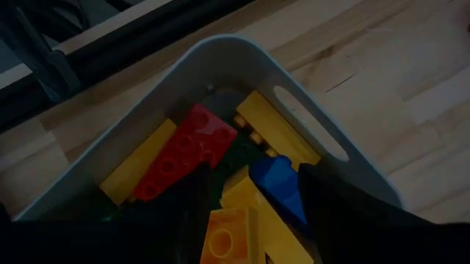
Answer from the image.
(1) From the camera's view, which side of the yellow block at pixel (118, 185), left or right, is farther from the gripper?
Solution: left
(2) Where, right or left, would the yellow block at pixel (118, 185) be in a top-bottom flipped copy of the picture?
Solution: left
